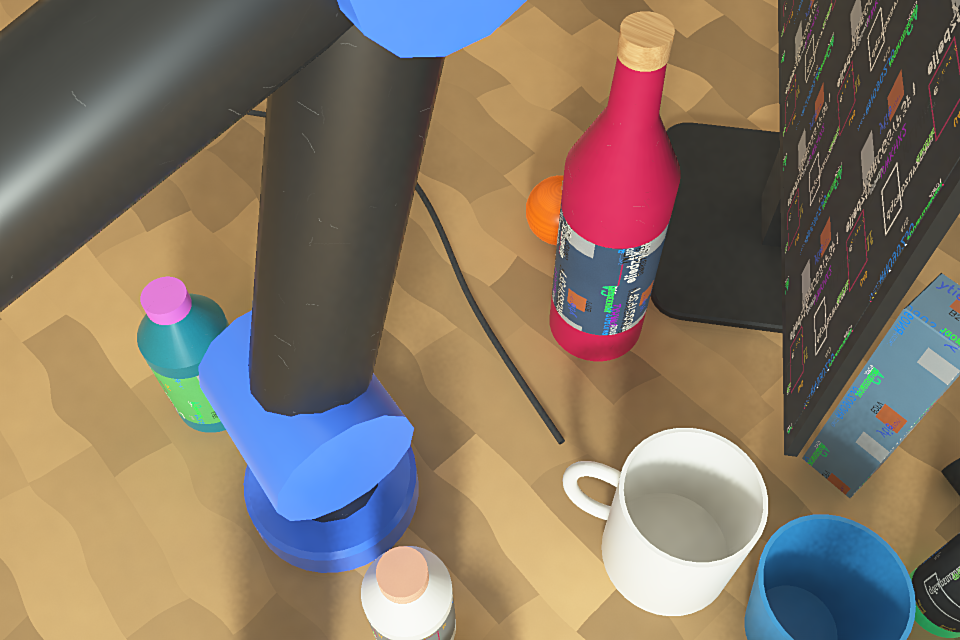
### How much distance separates the camera from the monitor seen at (835, 192)?
~54.7 centimetres

### From the camera, how far is the spot at pixel (226, 123)?
~33.6 centimetres

### What depth does the camera see the bottle seen at (409, 596) at?
~53.1 centimetres

### Say the depth of the spot at pixel (344, 277).
~44.2 centimetres

### What is the direct line distance between the monitor seen at (835, 192) and the bottle seen at (409, 596)?
~34.1 centimetres

